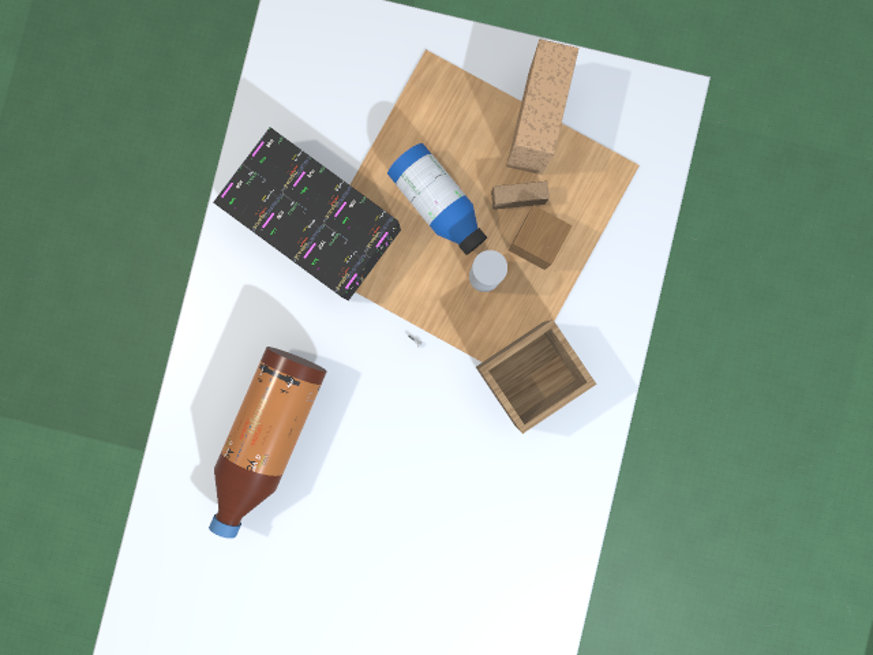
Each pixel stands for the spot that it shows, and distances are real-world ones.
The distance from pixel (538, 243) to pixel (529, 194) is 6 centimetres.
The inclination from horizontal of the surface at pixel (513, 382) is 0°.
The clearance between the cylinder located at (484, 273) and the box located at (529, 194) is 6 centimetres.
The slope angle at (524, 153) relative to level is 89°.
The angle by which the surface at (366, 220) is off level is 0°.
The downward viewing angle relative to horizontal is 88°.
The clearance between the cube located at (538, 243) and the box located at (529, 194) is 1 centimetre.
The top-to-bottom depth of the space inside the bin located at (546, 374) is 6 centimetres.
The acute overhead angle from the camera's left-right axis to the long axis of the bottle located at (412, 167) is 51°.
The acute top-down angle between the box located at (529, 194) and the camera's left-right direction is 6°.
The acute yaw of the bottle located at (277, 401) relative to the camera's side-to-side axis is 67°.
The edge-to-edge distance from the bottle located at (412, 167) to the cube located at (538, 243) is 3 centimetres.
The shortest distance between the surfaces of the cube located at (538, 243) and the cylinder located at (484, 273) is 2 centimetres.
